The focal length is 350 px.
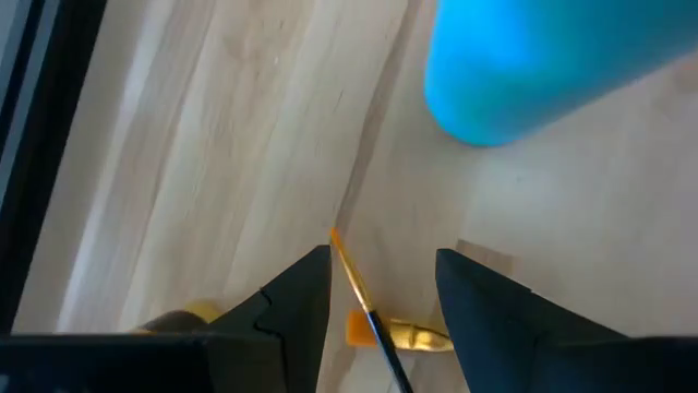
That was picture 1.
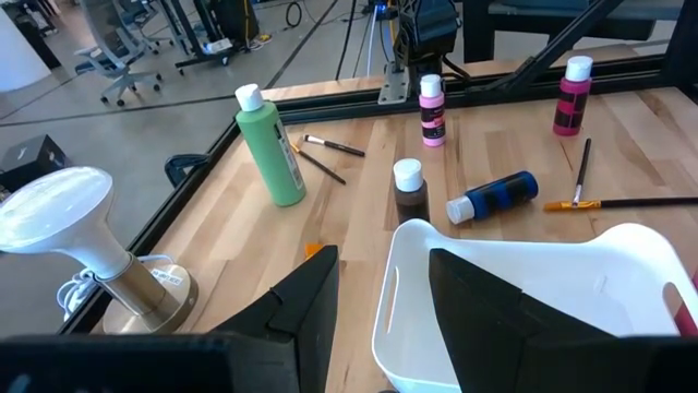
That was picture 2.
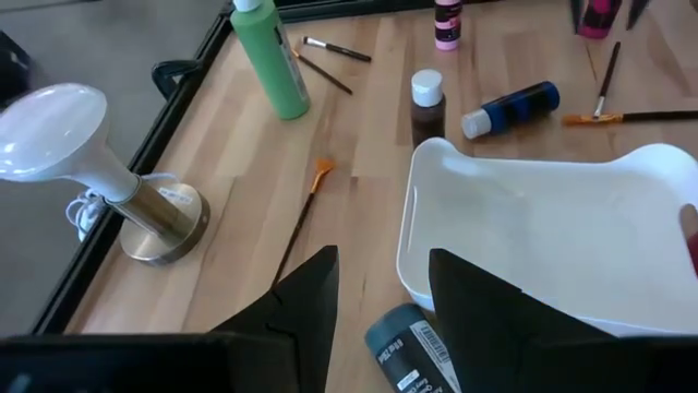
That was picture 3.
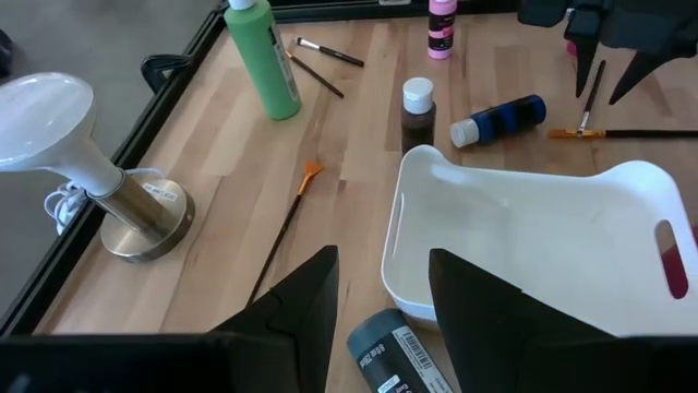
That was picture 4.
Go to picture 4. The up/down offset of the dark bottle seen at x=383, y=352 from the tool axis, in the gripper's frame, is 5 inches down.
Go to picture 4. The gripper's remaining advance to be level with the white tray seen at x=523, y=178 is 7 inches.
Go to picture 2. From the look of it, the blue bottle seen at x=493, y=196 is 15 inches from the camera.
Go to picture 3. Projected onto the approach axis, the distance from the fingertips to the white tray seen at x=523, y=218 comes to 8 inches.
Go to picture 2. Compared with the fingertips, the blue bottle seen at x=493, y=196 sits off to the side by 6 inches right.
